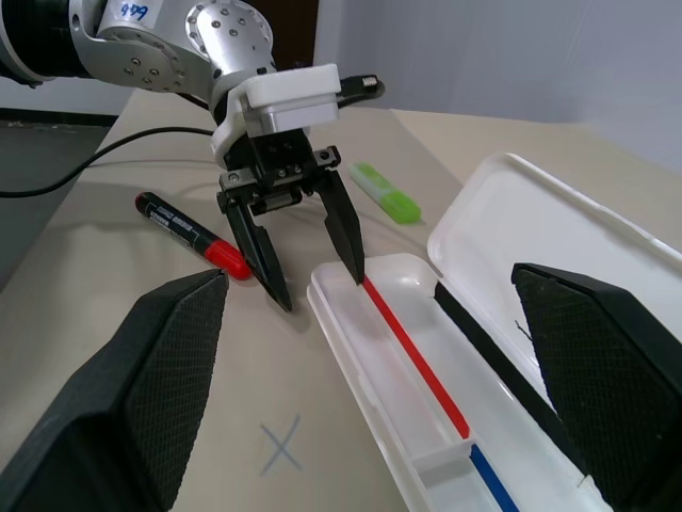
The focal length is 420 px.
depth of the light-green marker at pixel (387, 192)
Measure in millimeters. 430
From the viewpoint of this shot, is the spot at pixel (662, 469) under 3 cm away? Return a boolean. false
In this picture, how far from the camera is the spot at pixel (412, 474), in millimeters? 190
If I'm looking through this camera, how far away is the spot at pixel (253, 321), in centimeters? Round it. 27
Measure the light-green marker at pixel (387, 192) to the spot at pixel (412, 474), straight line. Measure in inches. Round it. 11
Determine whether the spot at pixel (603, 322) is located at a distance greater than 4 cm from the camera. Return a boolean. true
